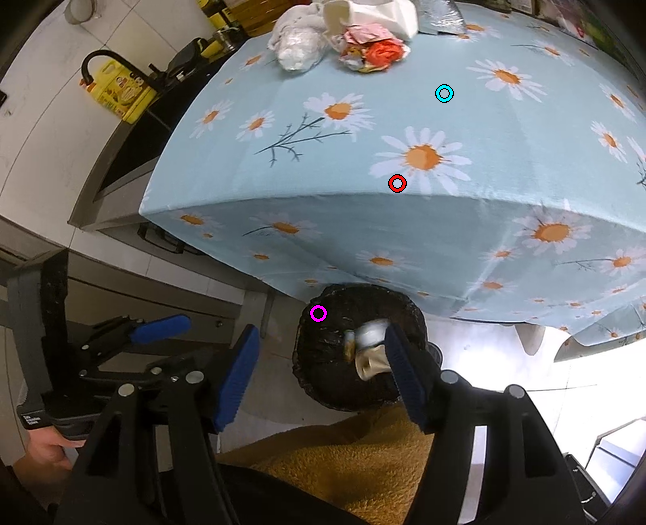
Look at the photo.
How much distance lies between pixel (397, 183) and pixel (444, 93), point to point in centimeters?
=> 9.0 centimeters.
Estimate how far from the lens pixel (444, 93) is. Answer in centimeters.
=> 12.4 centimeters.
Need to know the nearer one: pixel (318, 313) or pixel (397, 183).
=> Pixel (397, 183).
